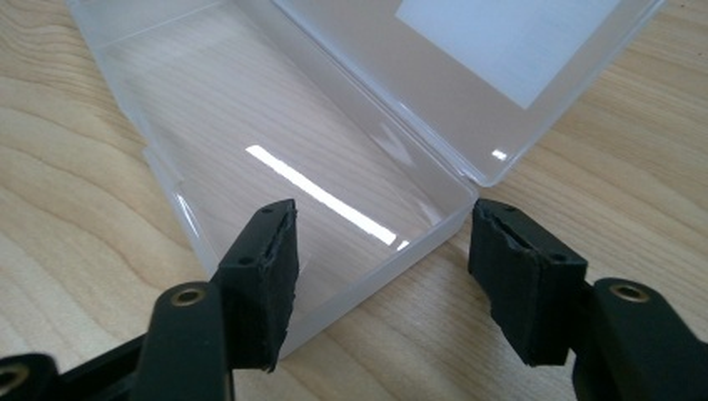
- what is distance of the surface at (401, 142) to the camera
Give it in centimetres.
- 12.1 centimetres
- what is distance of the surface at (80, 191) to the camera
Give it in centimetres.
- 12.8 centimetres
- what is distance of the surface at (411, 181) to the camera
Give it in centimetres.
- 11.6 centimetres
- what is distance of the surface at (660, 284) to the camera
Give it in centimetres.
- 10.6 centimetres
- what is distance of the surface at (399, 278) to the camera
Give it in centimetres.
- 10.9 centimetres
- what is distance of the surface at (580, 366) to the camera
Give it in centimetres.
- 6.5 centimetres
